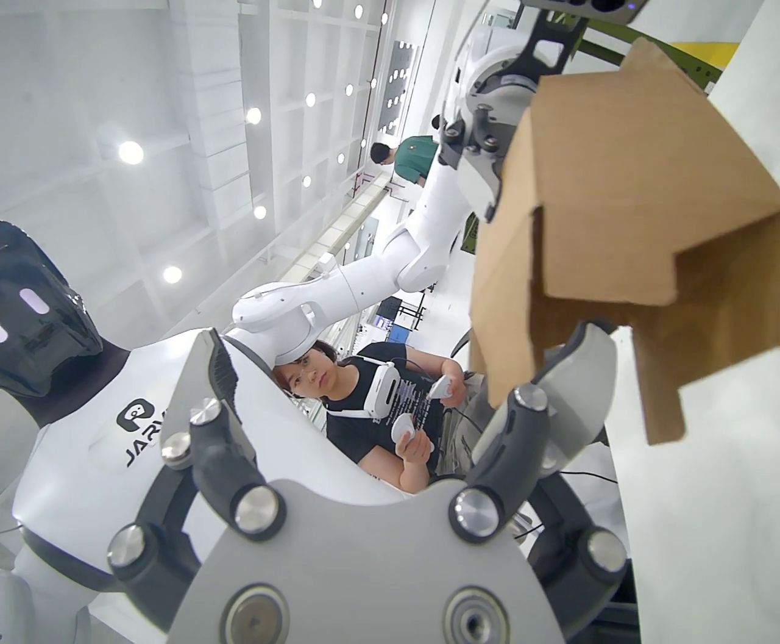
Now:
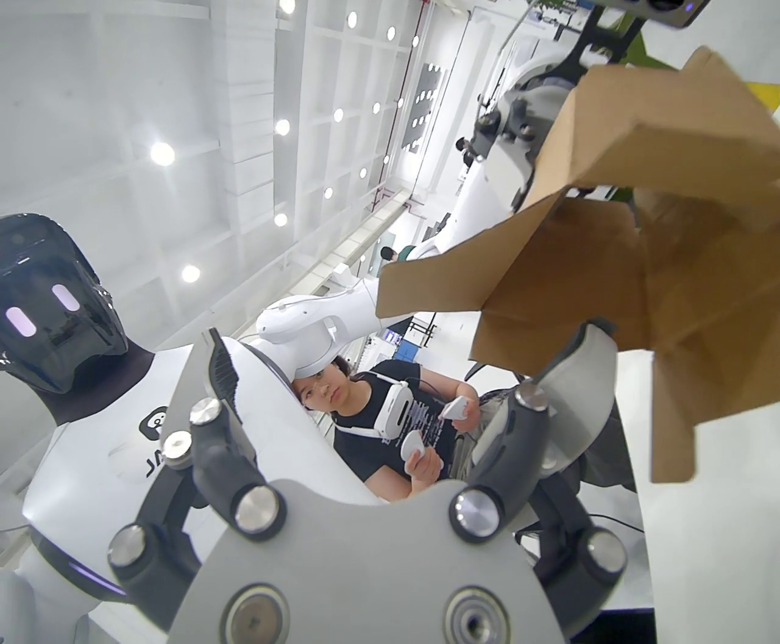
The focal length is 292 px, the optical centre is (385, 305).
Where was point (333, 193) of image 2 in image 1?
[311, 181]
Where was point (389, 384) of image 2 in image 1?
[375, 366]
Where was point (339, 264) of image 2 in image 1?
[323, 254]
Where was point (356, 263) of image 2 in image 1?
[341, 251]
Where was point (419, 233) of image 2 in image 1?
[402, 216]
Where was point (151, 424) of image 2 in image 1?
[128, 416]
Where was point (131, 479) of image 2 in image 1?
[113, 470]
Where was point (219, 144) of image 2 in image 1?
[189, 138]
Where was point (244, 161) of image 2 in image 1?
[216, 154]
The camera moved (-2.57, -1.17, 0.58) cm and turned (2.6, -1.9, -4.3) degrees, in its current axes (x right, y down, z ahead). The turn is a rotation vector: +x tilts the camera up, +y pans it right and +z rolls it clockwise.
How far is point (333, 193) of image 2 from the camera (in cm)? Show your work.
Same point in image 1: (311, 181)
Lens distortion: small
Corrected for the turn = (311, 181) rotated by (-2.6, 1.9, 4.3) degrees = (331, 193)
Shift in x = 331 - 333 = -2 px, too small to triangulate
Depth by eye ≈ 536.5 cm
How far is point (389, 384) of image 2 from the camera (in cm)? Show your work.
Same point in image 1: (375, 366)
Lens distortion: small
Corrected for the turn = (375, 366) rotated by (-2.6, 1.9, 4.3) degrees = (380, 379)
Shift in x = 380 - 389 = -9 px, too small to triangulate
Depth by eye ≈ 86.3 cm
